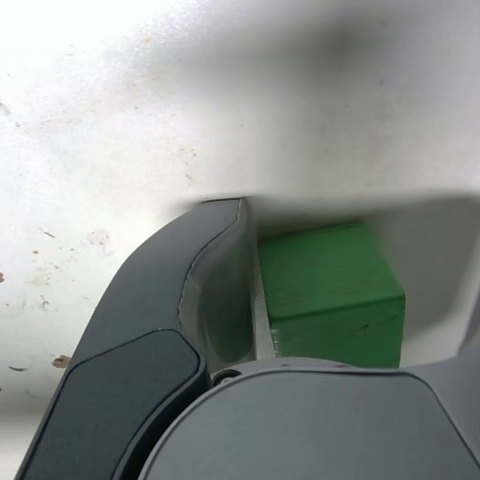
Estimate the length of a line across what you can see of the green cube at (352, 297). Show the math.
Physical span: about 4.0 cm
Endpoints: (267, 310), (402, 290)
Span in the image = sqrt((402 - 267)^2 + (310 - 290)^2) = 136 px
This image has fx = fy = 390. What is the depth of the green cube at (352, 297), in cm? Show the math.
Distance from the camera = focal length * physical span / span in the image = 390 * 4.0 / 136 = 11.5 cm
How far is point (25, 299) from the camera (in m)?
0.157
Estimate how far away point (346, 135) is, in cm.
12.3
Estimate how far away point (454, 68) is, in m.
0.113
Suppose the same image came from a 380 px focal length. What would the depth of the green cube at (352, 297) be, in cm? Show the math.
Distance from the camera = focal length * physical span / span in the image = 380 * 4.0 / 136 = 11.2 cm
